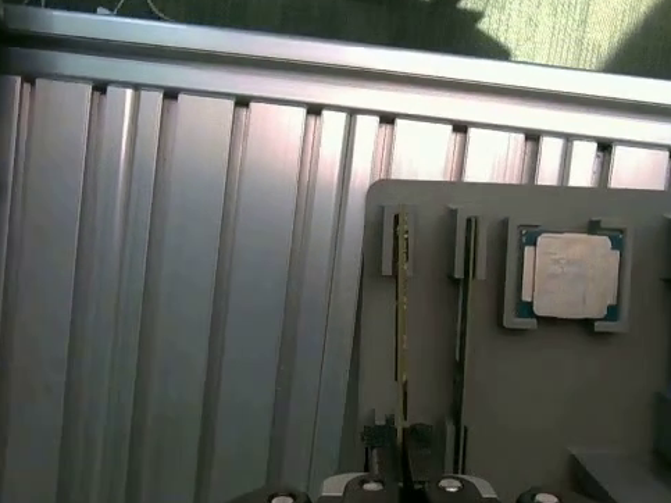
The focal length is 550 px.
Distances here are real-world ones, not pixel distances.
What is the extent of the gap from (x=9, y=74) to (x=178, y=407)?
0.678ft

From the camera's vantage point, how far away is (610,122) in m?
0.290

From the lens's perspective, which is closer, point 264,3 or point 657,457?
point 657,457

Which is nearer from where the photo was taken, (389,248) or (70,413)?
(389,248)

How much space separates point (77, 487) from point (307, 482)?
0.432ft

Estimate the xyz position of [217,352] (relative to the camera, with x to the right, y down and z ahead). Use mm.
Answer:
(-65, 56, 306)

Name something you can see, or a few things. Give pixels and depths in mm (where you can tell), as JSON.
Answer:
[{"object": "grey holder tray", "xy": [531, 386], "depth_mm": 289}, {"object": "square silver processor chip", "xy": [574, 275], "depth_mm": 273}, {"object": "ram", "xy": [400, 332]}]

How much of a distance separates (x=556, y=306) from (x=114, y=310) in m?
0.239

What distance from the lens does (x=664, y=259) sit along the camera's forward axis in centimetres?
28.2

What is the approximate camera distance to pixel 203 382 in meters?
0.308

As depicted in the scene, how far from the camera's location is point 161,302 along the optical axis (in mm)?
308

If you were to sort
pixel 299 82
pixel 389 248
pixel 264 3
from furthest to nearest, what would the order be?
1. pixel 264 3
2. pixel 299 82
3. pixel 389 248

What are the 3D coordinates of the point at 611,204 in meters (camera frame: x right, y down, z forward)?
(0.148, -0.025, 0.285)

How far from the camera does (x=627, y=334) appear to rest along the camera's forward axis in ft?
0.936

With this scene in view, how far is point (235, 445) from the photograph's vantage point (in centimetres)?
30.8

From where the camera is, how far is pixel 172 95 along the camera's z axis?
1.007 ft

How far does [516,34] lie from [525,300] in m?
0.973

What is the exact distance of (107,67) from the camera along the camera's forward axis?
30.5 cm
